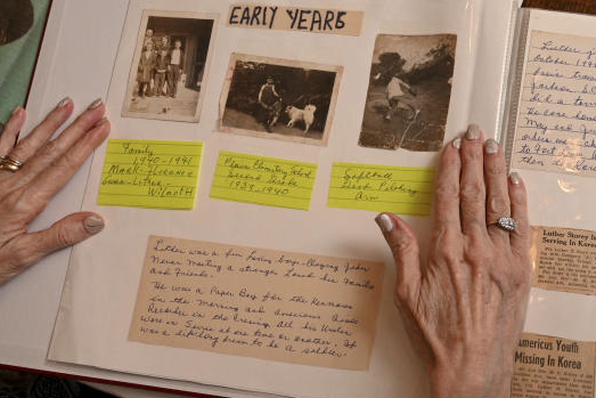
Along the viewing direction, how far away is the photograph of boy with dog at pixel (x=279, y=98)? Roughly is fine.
about 61 centimetres
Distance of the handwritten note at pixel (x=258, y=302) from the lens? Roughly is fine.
about 58 centimetres
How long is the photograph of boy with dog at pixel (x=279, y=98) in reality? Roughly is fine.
about 9 centimetres
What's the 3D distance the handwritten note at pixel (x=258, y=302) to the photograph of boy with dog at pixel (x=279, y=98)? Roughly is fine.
about 17 centimetres
